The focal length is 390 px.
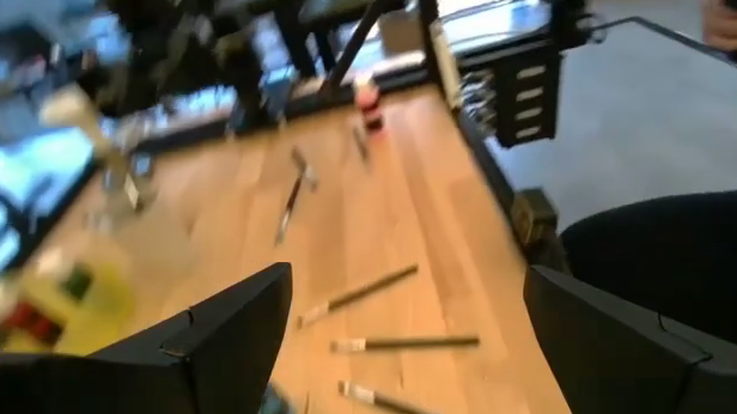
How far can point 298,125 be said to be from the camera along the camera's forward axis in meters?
0.749

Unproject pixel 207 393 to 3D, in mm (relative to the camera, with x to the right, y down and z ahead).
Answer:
(-27, 31, 64)

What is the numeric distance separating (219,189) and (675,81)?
2497 mm

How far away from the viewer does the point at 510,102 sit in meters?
0.767

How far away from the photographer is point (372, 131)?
0.638m

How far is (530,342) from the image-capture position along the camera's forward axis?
0.339m

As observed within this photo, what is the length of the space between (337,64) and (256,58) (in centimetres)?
32.8

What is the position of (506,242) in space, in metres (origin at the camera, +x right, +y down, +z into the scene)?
(0.153, 0.039, 0.428)

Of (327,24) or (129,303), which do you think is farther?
(327,24)

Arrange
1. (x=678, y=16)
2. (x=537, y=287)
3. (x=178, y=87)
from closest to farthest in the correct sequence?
(x=537, y=287) < (x=178, y=87) < (x=678, y=16)

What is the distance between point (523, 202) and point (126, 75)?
0.407m

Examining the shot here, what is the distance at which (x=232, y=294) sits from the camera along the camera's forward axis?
82mm

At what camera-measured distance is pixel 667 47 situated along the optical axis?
2375 millimetres

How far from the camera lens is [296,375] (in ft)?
1.205

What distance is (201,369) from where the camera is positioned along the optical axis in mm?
62

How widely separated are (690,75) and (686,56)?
0.240 metres

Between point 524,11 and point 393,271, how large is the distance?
127.90 inches

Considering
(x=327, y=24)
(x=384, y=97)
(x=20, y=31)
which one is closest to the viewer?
(x=384, y=97)

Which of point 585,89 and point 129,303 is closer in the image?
point 129,303

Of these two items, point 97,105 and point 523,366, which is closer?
point 523,366

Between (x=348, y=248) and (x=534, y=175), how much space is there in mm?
1564

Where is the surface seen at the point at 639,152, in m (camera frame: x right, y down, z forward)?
(1.243, -0.250, 1.756)

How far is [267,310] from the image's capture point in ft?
0.289
